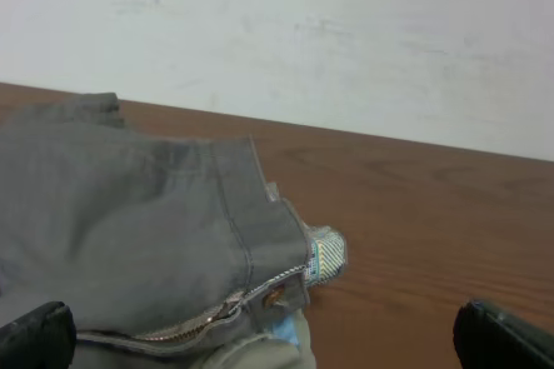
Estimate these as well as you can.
In the left-right direction, how far is the grey cloth seen at (59,208) from the fingers?

Left by 5.6 in.

How far in front of the tool tip does the grey cloth seen at (59,208) sit along the gripper's axis, ignoring sideways offset?

6.6 in.

